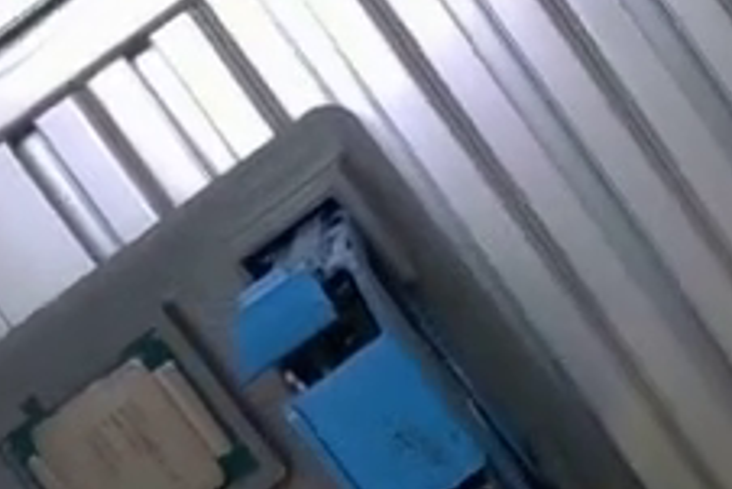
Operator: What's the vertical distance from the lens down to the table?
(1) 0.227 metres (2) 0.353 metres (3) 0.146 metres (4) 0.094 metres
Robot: 2
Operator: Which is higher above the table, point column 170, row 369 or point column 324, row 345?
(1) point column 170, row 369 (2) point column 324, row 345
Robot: 2
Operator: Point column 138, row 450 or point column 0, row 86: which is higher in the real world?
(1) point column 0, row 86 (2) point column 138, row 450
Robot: 2
